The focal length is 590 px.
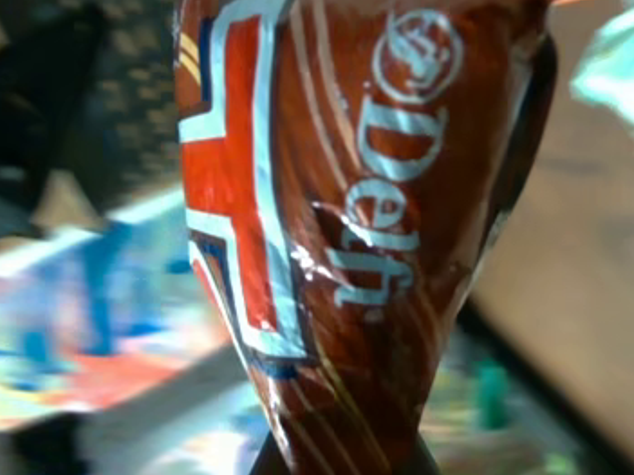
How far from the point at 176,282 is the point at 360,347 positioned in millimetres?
1162

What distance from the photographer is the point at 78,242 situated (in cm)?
113.2

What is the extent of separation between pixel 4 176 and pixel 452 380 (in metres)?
0.409

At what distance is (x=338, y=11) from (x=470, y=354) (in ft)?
1.549

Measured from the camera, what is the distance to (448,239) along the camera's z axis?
67mm

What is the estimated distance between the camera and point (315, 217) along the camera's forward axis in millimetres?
69

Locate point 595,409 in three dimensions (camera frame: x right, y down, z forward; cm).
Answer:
(18.3, 11.2, 38.1)

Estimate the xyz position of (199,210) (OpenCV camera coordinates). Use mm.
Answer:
(-15, -4, 78)

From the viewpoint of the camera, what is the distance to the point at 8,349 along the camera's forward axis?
117.9 cm

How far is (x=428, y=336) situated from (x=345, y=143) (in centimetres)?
2.5

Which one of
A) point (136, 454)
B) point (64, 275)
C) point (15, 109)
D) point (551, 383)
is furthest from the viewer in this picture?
point (64, 275)

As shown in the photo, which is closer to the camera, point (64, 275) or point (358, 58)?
point (358, 58)

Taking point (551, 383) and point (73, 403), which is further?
point (73, 403)

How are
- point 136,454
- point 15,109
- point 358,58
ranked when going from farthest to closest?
1. point 136,454
2. point 15,109
3. point 358,58

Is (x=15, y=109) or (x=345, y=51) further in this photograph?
(x=15, y=109)

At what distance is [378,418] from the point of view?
0.070 metres

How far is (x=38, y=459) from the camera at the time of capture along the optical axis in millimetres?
513

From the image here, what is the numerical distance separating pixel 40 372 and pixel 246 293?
1.289 m

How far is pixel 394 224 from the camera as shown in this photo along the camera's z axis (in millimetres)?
66

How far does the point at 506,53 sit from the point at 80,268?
1.188 m

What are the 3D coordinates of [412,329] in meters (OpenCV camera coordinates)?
(0.011, 0.011, 0.070)

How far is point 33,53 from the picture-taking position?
29.9 cm

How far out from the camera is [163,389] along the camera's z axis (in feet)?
1.810
